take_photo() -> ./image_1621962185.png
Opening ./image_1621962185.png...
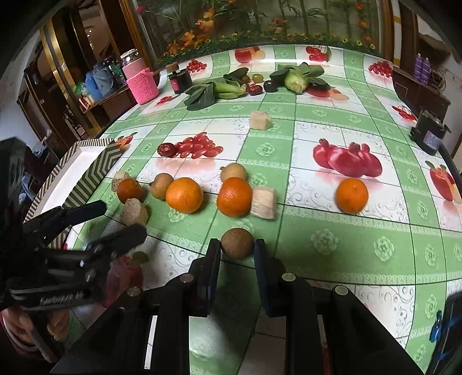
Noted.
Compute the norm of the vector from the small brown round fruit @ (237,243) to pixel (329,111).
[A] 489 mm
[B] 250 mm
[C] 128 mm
[B] 250 mm
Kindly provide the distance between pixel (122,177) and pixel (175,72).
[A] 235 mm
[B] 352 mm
[B] 352 mm
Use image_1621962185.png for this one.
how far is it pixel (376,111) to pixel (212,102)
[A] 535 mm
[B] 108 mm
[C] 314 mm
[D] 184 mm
[C] 314 mm
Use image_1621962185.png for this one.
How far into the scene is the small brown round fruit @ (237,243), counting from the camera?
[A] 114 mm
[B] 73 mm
[A] 114 mm
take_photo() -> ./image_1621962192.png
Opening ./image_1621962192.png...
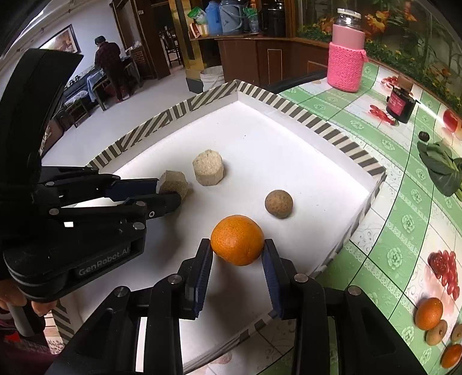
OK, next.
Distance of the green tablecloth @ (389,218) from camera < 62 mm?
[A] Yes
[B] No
[B] No
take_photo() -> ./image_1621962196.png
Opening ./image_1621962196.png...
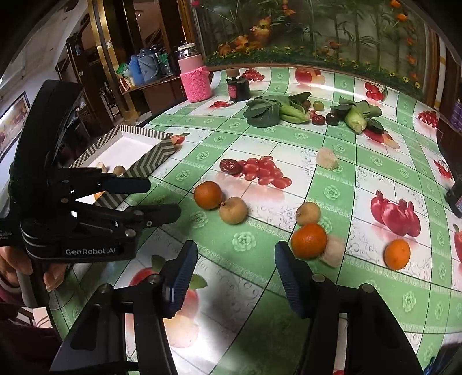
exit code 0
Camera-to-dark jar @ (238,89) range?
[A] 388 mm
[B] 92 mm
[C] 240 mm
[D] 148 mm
[A] 388 mm
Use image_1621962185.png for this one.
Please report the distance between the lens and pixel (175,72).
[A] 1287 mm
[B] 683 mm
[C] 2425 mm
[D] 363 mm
[D] 363 mm
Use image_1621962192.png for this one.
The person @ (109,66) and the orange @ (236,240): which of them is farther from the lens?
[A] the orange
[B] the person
[B] the person
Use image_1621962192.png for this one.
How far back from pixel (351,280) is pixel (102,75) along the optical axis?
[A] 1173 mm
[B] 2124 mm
[B] 2124 mm
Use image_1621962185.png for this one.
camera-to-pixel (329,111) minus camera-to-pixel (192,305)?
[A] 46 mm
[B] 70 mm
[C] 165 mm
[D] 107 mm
[C] 165 mm
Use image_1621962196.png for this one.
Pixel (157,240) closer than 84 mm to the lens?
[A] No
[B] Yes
[A] No
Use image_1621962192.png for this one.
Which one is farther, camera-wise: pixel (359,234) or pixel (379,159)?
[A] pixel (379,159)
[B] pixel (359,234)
[A] pixel (379,159)
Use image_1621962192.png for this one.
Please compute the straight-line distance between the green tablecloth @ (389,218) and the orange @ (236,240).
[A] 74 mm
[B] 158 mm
[B] 158 mm
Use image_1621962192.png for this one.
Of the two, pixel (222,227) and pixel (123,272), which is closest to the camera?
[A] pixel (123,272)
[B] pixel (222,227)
[B] pixel (222,227)
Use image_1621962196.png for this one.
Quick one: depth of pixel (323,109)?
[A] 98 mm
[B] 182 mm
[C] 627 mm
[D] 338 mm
[D] 338 mm
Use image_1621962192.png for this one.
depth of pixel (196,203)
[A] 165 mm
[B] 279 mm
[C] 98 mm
[A] 165 mm
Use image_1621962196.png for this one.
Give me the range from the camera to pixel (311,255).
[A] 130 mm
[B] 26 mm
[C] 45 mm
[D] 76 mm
[A] 130 mm
